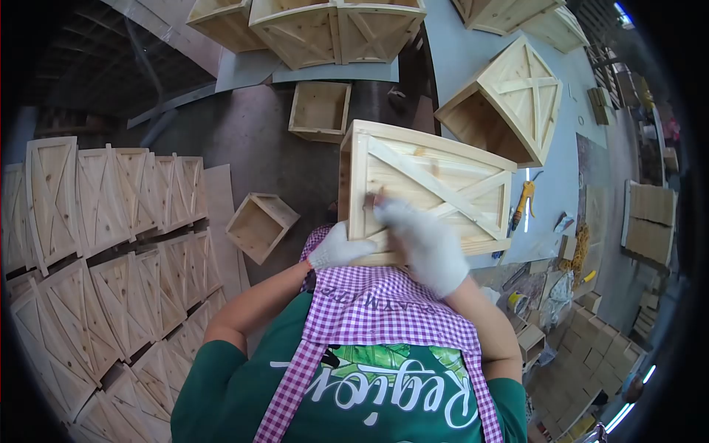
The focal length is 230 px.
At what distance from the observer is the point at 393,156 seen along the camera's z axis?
342mm

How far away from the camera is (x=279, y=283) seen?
14.00 inches

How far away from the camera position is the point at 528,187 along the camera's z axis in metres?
0.587

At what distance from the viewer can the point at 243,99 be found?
3.847 ft

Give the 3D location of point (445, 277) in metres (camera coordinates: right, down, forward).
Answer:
(0.131, 0.069, 0.281)

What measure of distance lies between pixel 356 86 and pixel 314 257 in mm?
1203

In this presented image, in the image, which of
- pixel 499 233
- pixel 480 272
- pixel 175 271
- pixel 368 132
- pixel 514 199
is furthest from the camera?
pixel 175 271

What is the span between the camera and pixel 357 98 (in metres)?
1.189

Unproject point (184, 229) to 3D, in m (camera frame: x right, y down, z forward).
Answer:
(-0.863, 0.015, 0.970)

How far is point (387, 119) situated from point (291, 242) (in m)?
0.953

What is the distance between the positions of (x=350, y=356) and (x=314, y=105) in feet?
3.562

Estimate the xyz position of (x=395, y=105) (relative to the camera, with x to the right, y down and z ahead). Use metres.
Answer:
(0.270, -0.700, 1.161)

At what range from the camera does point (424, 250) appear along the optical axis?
28.4 centimetres

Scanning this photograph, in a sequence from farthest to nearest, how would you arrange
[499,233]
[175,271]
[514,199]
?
1. [175,271]
2. [514,199]
3. [499,233]

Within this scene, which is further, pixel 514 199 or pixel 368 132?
pixel 514 199

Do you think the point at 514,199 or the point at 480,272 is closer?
the point at 514,199

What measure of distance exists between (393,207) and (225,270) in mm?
1235

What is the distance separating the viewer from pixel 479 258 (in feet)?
2.141

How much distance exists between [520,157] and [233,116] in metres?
1.492

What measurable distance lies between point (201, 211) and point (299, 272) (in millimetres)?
1084

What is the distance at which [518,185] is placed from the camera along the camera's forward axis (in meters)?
0.603

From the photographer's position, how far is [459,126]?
1.803 ft

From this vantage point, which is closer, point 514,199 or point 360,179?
point 360,179
